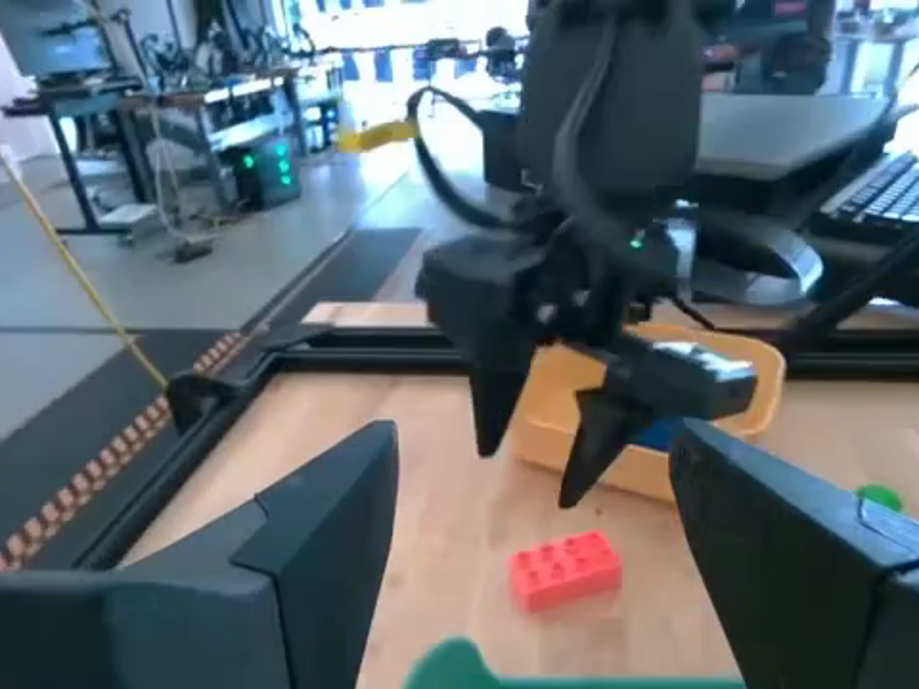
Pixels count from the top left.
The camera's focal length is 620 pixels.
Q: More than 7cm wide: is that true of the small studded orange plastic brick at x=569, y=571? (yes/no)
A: no
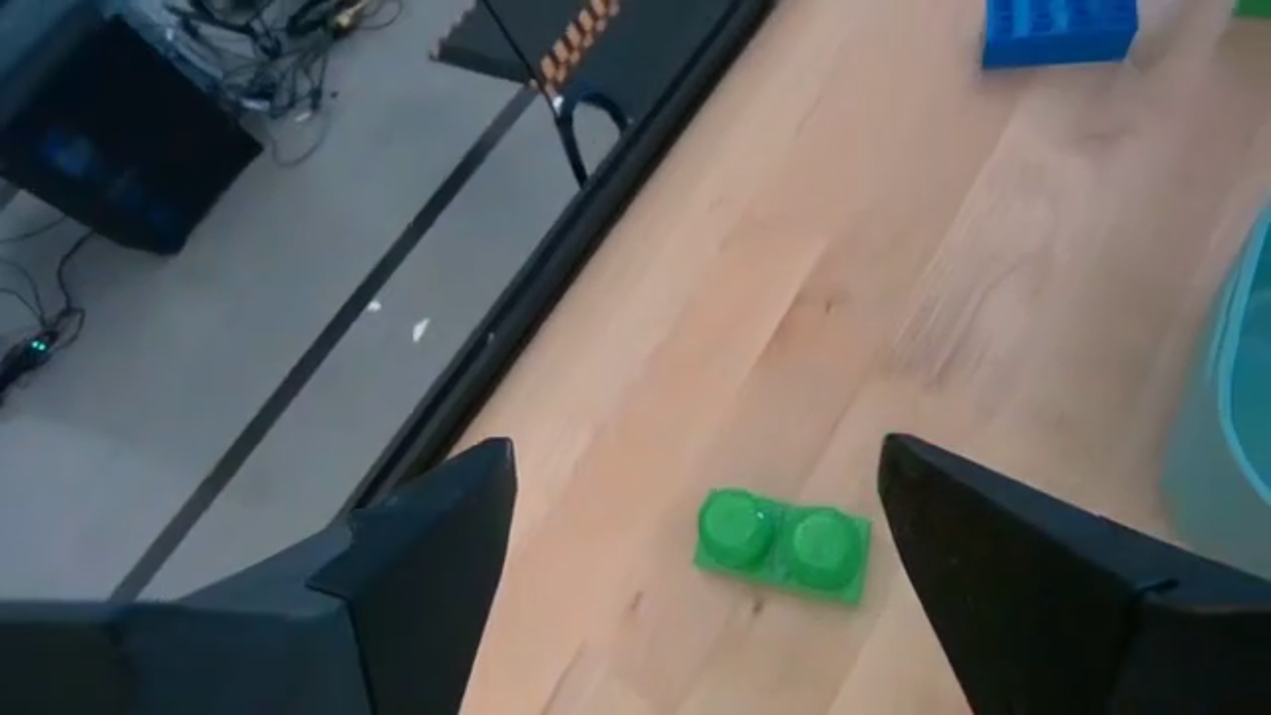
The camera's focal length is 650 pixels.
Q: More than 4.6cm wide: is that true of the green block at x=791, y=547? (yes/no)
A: no
